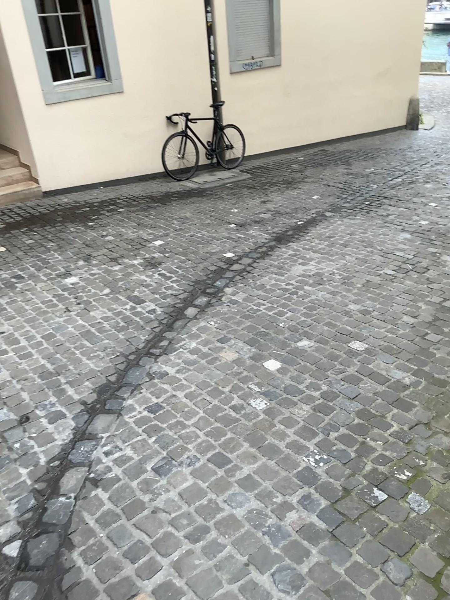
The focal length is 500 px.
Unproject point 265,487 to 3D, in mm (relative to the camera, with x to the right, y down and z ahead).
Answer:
(165, 781, 2008)

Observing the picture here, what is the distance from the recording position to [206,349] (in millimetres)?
3104

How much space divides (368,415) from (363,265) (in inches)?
80.2

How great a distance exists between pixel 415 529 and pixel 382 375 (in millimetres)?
1043

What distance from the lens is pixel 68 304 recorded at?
3738 millimetres

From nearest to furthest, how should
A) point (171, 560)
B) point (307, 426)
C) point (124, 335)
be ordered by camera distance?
point (171, 560) → point (307, 426) → point (124, 335)

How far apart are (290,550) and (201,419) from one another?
0.85 meters

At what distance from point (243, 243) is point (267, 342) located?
178 centimetres

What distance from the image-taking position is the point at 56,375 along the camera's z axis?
2900mm

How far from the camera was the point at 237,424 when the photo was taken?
94.6 inches

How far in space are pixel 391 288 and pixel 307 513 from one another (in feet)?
7.44

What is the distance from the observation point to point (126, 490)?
2.06 meters

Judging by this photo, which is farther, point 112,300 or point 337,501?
point 112,300

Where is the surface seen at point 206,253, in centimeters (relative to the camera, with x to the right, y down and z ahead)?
(-16, -37, 460)

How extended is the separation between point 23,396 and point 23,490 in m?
0.71

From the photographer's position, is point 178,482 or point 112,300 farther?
point 112,300

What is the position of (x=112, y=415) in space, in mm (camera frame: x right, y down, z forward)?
(-567, 618, 2539)

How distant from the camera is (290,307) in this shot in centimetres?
356

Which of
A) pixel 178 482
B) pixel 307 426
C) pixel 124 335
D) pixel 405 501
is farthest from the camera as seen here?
pixel 124 335

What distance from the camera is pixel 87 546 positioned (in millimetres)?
1831

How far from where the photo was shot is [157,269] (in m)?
4.30

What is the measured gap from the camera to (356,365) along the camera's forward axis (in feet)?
9.27
